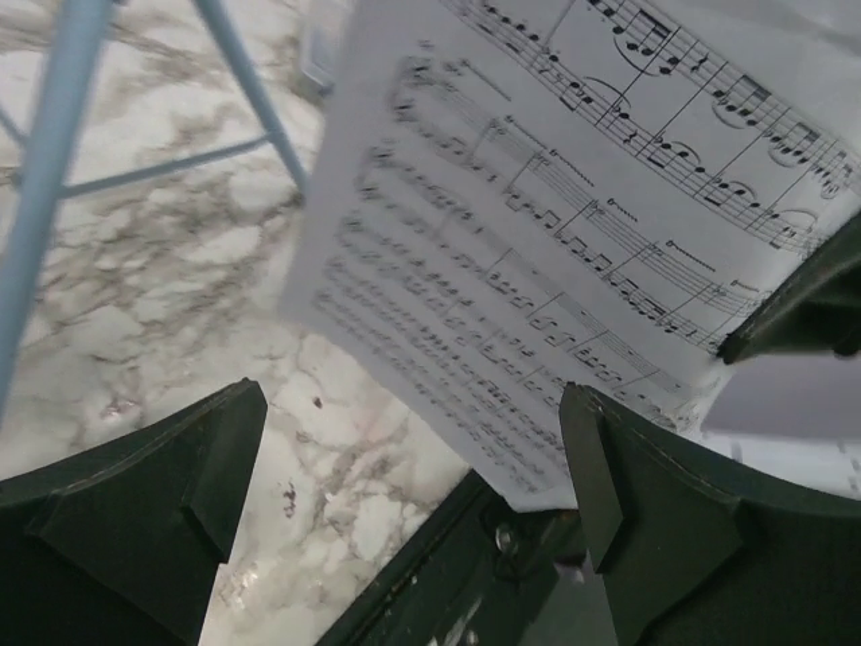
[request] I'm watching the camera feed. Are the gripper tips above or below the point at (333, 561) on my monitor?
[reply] above
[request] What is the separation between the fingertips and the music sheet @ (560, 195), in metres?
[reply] 0.085
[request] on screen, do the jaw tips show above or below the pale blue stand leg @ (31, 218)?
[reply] below
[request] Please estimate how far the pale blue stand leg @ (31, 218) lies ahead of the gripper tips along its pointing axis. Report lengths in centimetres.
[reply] 7.8
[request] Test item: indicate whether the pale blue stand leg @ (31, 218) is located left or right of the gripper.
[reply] left
